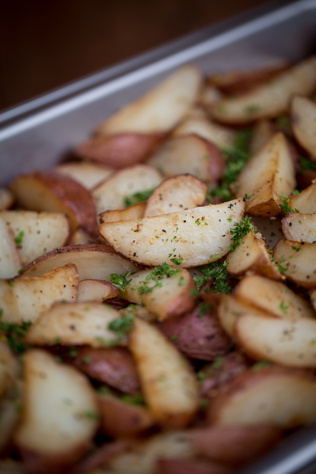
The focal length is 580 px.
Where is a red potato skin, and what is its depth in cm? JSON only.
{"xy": [120, 148], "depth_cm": 32.6}
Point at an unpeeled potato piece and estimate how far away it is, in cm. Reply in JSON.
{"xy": [83, 261], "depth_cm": 25.7}
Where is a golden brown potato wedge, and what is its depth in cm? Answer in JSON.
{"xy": [177, 235], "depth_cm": 25.3}
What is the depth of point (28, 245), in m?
0.280
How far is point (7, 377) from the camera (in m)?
0.219
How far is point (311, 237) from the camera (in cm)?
25.3
